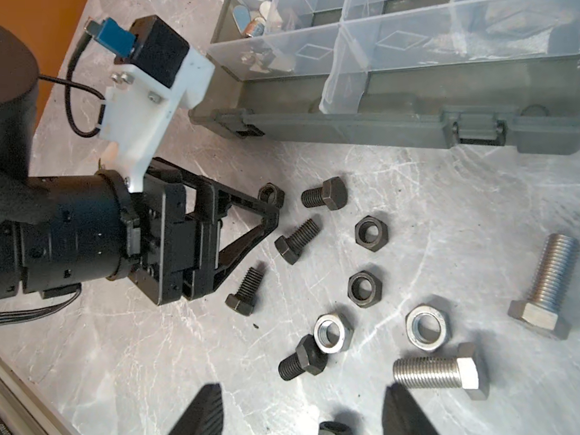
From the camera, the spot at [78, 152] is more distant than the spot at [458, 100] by 29cm.
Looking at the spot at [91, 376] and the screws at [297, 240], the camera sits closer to the screws at [297, 240].
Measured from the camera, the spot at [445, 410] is 21cm away.
